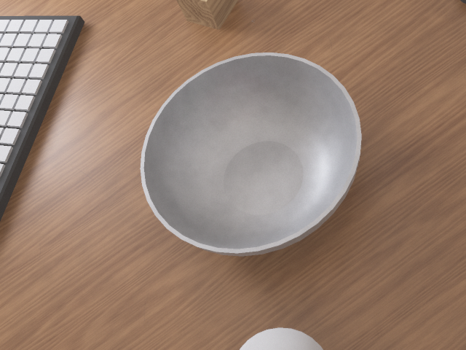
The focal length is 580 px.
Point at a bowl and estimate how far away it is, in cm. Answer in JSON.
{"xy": [251, 154], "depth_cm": 48.7}
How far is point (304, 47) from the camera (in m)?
0.527
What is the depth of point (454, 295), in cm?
39.6
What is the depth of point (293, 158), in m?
0.474
